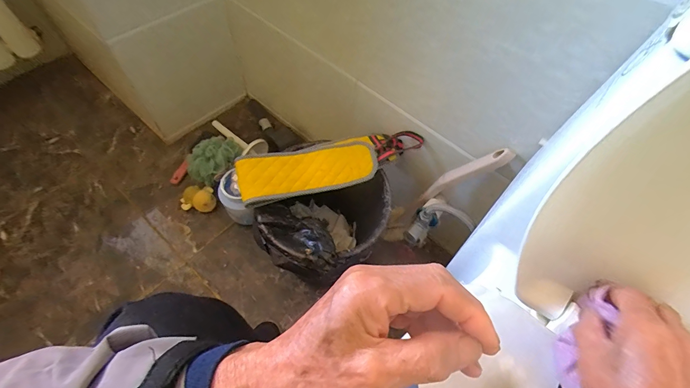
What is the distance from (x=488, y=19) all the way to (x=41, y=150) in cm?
109.4

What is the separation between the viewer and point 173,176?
33.94 inches

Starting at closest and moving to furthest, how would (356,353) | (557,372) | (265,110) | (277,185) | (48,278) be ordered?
(356,353)
(557,372)
(277,185)
(48,278)
(265,110)

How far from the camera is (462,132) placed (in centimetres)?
56.1

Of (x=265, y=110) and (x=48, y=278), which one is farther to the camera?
(x=265, y=110)

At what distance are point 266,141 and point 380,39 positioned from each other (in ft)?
1.390

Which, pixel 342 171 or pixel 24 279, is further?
pixel 24 279

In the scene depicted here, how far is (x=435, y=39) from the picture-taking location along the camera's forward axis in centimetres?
49.4

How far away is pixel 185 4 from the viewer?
748 mm

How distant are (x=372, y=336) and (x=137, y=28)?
795 mm

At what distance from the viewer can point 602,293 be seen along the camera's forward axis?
0.958 ft

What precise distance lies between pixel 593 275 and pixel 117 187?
979mm

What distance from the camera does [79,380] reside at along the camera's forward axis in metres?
0.195

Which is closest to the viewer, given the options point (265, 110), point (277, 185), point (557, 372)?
point (557, 372)

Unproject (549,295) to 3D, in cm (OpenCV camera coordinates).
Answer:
(20.8, 10.3, 33.7)

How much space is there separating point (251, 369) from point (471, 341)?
4.90 inches

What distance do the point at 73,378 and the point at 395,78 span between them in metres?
0.561

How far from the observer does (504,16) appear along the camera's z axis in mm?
403

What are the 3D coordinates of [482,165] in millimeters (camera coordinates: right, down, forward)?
(220, -45, 530)

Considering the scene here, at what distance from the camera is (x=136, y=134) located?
95.5 centimetres

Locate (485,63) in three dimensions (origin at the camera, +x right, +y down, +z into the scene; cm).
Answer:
(19.7, -18.2, 46.3)

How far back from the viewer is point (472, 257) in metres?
0.452

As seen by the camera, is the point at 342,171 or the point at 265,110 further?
the point at 265,110
